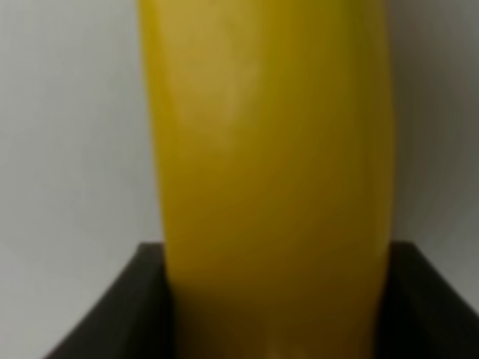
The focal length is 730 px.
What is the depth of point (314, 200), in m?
0.090
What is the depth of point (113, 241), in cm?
13.4
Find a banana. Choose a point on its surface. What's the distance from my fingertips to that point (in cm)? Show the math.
Where the fingertips would meet: pixel (284, 284), depth ≈ 12.0 cm
Banana: pixel (264, 80), depth ≈ 8.7 cm
Forward = object depth - fingertip depth = 8.7 - 12.0 = -3.3 cm
Right of the fingertips ≈ -0.4 cm
Down from the fingertips ≈ -3.3 cm
Total distance = sqrt(forward^2 + right^2 + down^2) = sqrt((-3.3)^2 + (-0.4)^2 + (-3.3)^2) = 4.7 cm
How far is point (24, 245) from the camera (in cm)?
13.6
